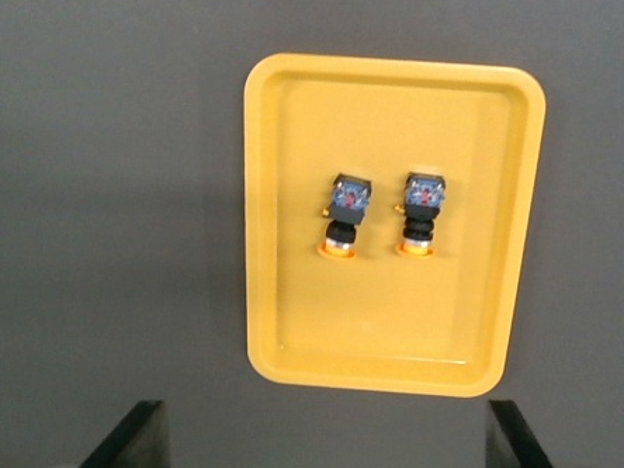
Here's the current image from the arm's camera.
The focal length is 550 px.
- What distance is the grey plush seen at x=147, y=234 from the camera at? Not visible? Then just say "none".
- none
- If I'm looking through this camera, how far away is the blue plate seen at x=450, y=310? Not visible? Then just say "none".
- none
- At what distance from the camera does the yellow tray seen at x=294, y=312 appear? Not visible? Then just say "none".
- roughly 0.582 m
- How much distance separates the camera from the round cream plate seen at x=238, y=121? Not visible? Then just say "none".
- none
